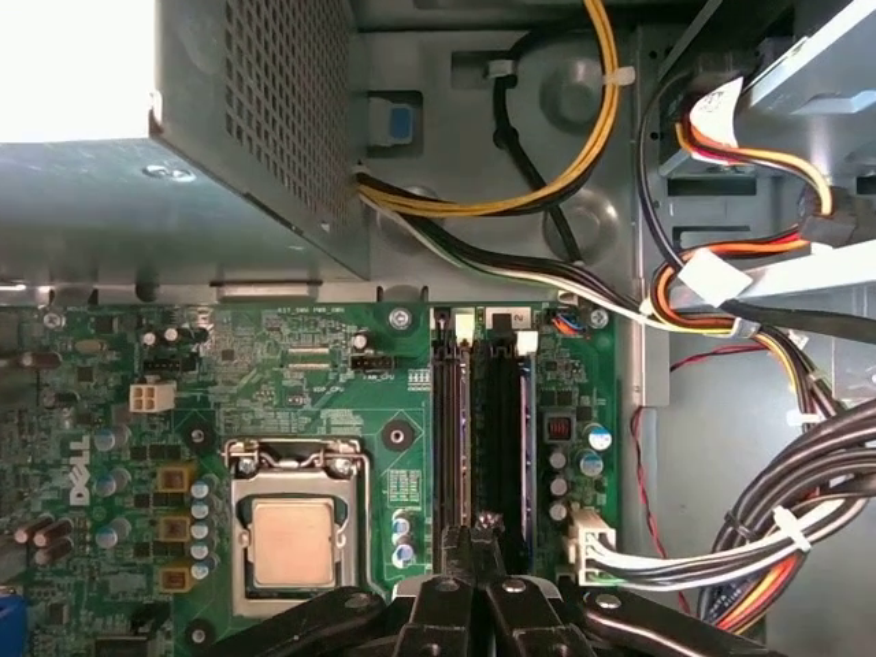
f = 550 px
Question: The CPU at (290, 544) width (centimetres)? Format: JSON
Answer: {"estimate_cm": 3.0}

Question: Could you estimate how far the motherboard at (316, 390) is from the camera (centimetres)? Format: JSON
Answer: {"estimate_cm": 20.1}

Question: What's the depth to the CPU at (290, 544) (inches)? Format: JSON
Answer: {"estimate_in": 7.7}

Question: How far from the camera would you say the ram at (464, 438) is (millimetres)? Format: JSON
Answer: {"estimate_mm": 182}

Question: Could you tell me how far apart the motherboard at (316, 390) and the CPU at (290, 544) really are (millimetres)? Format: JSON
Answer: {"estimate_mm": 56}

